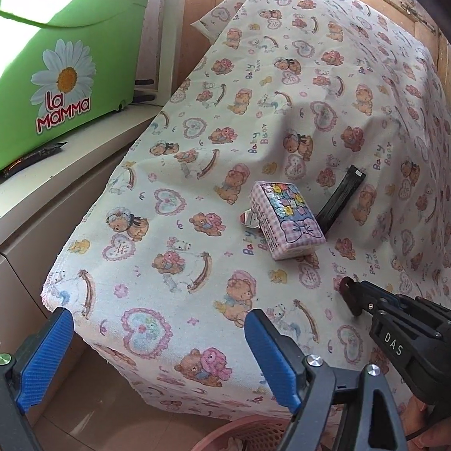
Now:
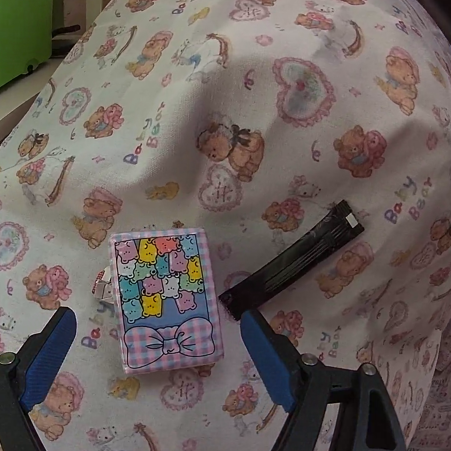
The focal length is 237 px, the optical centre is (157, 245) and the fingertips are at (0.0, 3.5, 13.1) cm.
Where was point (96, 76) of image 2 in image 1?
[206, 112]
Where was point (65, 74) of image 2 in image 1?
[175, 109]
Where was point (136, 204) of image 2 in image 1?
[257, 175]
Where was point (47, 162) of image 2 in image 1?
[199, 151]
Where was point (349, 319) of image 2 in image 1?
[378, 243]
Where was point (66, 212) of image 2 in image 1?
[210, 183]
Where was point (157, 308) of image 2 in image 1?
[291, 211]
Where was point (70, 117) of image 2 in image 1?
[193, 134]
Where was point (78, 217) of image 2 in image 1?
[218, 186]
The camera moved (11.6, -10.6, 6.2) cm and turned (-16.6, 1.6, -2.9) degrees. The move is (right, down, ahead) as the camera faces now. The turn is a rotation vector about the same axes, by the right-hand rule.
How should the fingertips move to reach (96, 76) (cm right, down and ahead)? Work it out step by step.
In image 1: (206, 112)
Lens distortion: too large to triangulate
Estimated depth ≈ 15.0 cm
Right of the camera ≈ -4.8 cm
Down from the camera ≈ -13.5 cm
Offset = (right, down, depth) − fingertips = (-4.8, -13.5, 15.0) − (0.0, 3.5, 13.1) = (-4.8, -17.0, 1.9) cm
Would closing now pinch that exact spot? no
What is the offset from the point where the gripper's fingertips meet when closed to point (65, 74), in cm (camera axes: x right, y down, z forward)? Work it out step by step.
In image 1: (175, 109)
Lens distortion: too large to triangulate
Estimated depth ≈ 16.6 cm
Right of the camera ≈ -8.5 cm
Down from the camera ≈ -16.0 cm
Offset = (right, down, depth) − fingertips = (-8.5, -16.0, 16.6) − (0.0, 3.5, 13.1) = (-8.5, -19.5, 3.5) cm
Would closing now pinch that exact spot? no
